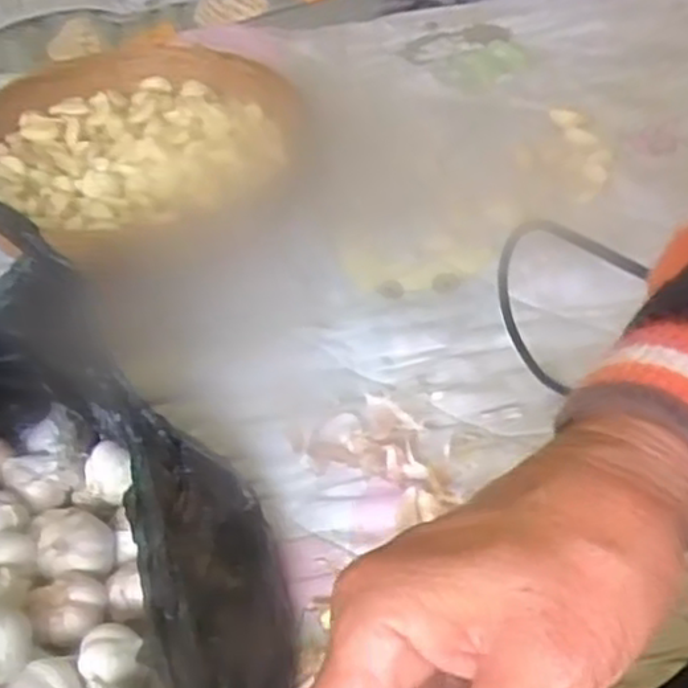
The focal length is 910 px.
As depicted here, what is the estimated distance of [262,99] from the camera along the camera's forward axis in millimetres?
685

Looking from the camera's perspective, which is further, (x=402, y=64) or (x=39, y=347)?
(x=402, y=64)

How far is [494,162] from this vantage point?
679 millimetres

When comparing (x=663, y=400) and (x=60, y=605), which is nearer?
(x=663, y=400)

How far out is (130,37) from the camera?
98.7cm

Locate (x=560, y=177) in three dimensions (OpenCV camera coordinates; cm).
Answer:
(15.3, -11.8, 66.0)

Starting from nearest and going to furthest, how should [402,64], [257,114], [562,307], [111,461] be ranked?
1. [111,461]
2. [562,307]
3. [257,114]
4. [402,64]

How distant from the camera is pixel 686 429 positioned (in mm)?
220

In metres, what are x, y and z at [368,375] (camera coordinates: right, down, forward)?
(0.014, 0.018, 0.534)

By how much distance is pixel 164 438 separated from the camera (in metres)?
0.427

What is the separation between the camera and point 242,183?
62.0cm

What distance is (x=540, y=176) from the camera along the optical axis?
662 millimetres

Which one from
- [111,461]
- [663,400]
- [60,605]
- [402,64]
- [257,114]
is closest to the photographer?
[663,400]

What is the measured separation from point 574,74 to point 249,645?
57.6cm

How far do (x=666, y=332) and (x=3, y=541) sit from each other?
1.030ft

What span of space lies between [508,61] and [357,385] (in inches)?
15.95

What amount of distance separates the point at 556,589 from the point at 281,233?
1.417ft

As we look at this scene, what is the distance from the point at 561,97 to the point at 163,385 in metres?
0.415

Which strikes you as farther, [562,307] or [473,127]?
[473,127]

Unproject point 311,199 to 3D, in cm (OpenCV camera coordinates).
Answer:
(-2.2, -9.8, 62.3)

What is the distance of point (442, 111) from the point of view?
73.4 cm

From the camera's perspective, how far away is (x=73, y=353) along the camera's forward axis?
44.5 cm

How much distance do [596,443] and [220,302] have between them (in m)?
0.367
